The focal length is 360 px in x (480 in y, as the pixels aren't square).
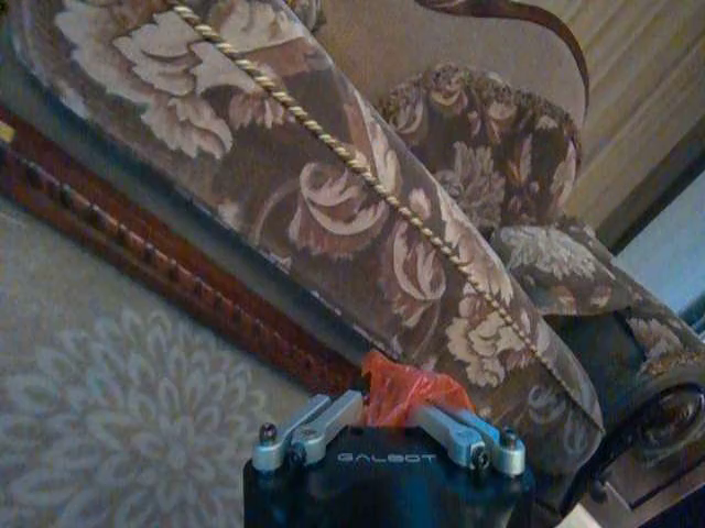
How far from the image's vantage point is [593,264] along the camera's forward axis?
1107 millimetres

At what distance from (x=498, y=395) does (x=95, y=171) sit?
0.768 meters

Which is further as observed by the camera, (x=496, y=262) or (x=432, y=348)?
(x=496, y=262)

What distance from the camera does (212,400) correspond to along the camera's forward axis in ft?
2.165

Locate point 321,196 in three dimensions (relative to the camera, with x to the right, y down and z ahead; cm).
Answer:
(-5.1, -7.8, 50.3)

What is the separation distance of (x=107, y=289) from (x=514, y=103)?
4.153ft

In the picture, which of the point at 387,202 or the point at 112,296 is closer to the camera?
the point at 387,202

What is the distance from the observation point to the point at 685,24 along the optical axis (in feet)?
6.970

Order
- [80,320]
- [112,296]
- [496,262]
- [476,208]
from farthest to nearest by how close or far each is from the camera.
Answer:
[476,208], [496,262], [112,296], [80,320]

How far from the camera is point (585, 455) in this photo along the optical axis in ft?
2.983

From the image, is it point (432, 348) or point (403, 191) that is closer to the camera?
point (403, 191)

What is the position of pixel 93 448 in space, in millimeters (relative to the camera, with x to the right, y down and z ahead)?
(-361, 183, 485)

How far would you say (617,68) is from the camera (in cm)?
216.3

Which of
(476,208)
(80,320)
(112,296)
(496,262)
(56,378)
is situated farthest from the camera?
(476,208)

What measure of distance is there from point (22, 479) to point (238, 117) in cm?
41.1

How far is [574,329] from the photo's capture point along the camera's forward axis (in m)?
1.117

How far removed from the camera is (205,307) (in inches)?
24.66

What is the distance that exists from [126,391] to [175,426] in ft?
0.283

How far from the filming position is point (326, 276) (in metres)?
0.544

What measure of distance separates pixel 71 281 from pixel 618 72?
2.769 meters

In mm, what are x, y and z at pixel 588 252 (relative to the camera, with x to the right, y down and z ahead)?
(753, -43, 1157)

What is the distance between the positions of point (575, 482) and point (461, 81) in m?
1.040

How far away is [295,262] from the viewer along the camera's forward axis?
0.526m
